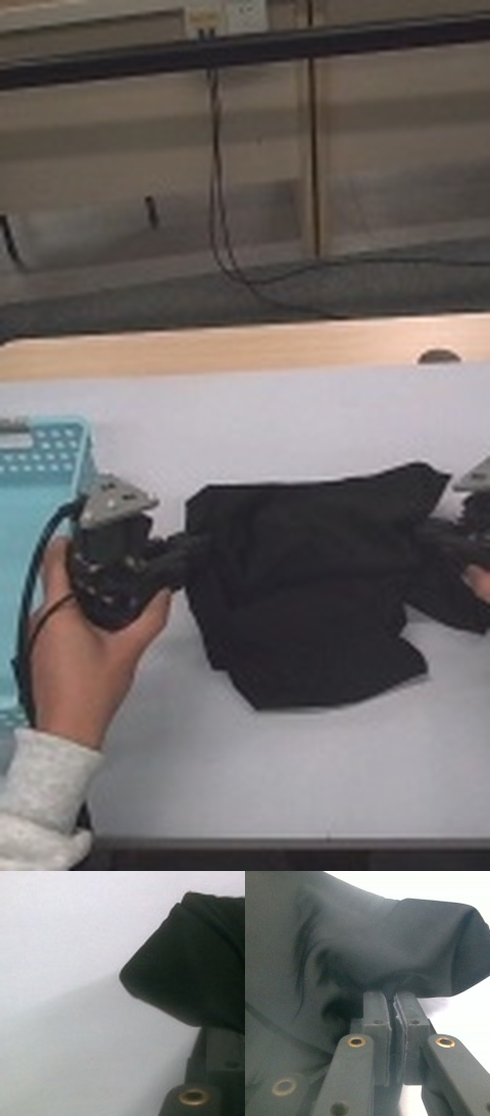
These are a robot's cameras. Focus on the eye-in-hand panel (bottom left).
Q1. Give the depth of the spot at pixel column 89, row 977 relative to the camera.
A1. 23.6 centimeters

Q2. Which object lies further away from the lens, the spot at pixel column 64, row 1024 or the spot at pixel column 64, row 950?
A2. the spot at pixel column 64, row 950

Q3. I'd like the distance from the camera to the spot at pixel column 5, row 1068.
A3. 19.9 centimeters

